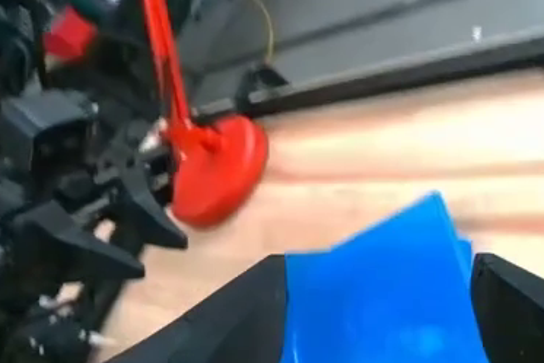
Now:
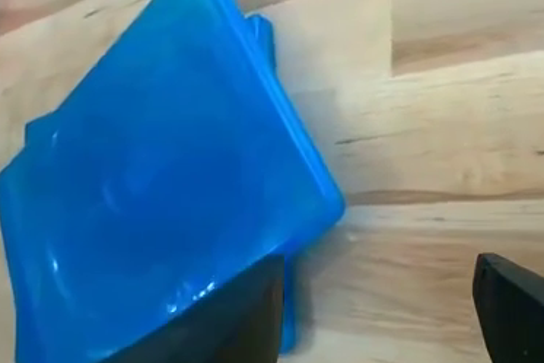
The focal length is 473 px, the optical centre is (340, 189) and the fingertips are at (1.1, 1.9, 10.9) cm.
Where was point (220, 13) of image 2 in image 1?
[450, 237]
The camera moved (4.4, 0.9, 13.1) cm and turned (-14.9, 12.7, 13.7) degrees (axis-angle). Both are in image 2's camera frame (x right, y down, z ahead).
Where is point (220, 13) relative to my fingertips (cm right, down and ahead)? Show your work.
In image 1: (450, 237)
Lens distortion: small
With the camera's turn undone = (450, 237) rotated by (14.9, -12.7, -13.7) degrees = (338, 99)
Shift in x = 338 - 220 = 118 px
Pixels from centre = 338 - 340 = -2 px
Depth = (focal length * move right - pixels from centre * move ahead) / shift = (473 * 4.4 - (-2) * 13.1) / 118 = (2081.2 - (-26.2)) / 118 = 2107.4 / 118 = 17.9 cm
Right of the camera = (x - centre x) * depth / focal length = (220 - 340) * 17.9 / 473 = -4.5 cm
Down from the camera = (y - centre y) * depth / focal length = (13 - 189) * 17.9 / 473 = -6.7 cm
Offset = (right, down, depth) - fingertips = (-4.5, -6.7, 17.9) - (1.1, 1.9, 10.9) = (-5.6, -8.6, 7.0) cm
Between the fingers? no
